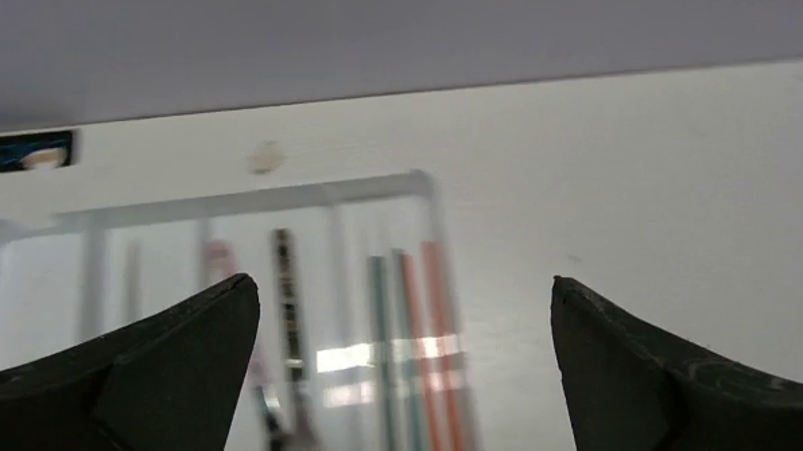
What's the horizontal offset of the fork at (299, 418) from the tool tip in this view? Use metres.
0.079 metres left to line up with the fork at (299, 418).
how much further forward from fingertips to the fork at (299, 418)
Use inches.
1.9 inches along the approach axis.
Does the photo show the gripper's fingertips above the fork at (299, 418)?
Yes.
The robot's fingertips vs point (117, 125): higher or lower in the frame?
The robot's fingertips are lower in the frame.
